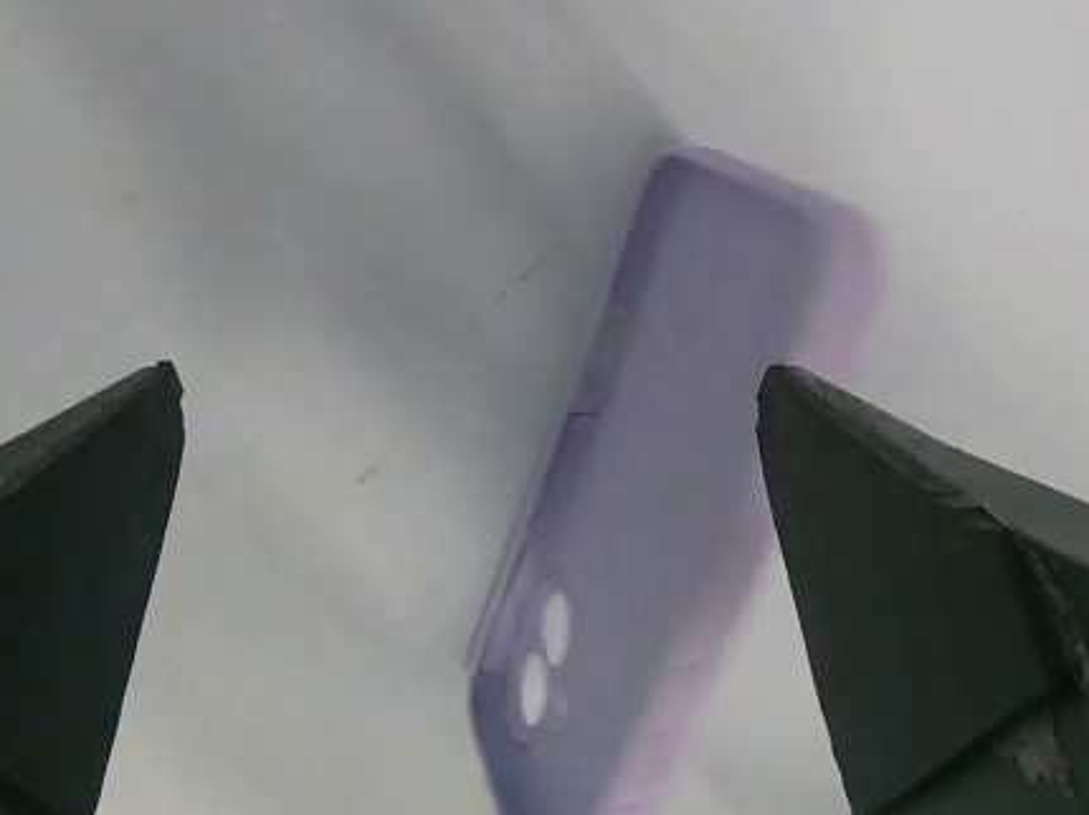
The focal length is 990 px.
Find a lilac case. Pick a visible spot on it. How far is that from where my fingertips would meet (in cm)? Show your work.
Where the fingertips would meet: at (469, 389), depth ≈ 14.9 cm
Lilac case: at (745, 272), depth ≈ 23.1 cm
Ahead = object depth − fingertip depth = 23.1 − 14.9 = 8.2 cm
Right of the fingertips ≈ 6.4 cm
Down from the fingertips ≈ -1.8 cm
Total distance = √(ahead² + right² + down²) = √(8.2² + 6.4² + (-1.8)²) = 10.6 cm
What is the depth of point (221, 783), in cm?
26.4
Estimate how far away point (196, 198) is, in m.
0.22
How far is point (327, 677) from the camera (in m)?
0.26
